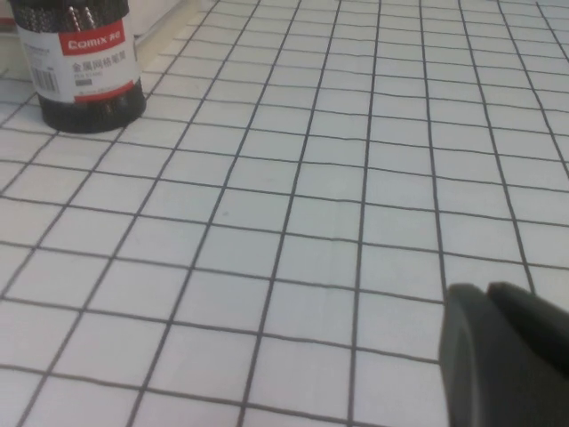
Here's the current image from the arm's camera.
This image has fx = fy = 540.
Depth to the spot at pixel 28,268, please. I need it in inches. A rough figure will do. 12 in
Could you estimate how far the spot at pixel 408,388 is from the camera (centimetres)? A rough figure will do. 26 cm
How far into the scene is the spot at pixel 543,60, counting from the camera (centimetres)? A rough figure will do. 55 cm
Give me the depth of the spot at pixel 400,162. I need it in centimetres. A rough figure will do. 40 cm
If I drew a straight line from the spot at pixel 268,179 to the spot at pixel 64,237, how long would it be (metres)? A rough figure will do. 0.14 m
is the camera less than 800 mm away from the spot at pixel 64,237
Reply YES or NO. YES
